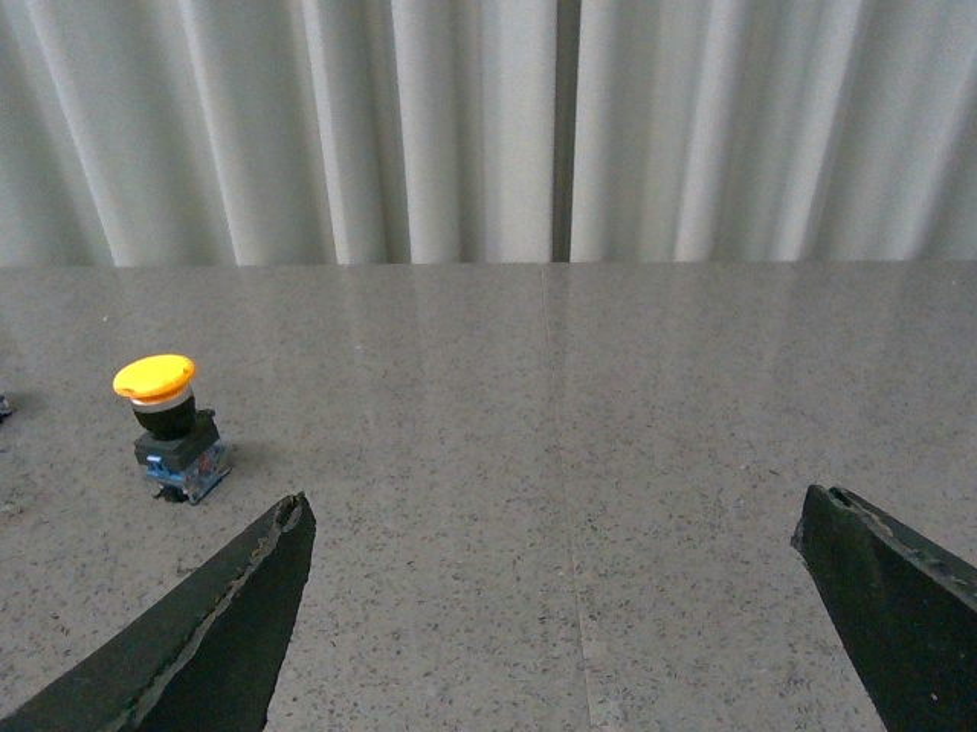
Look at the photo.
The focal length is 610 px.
the yellow cap grasp width	3.7cm
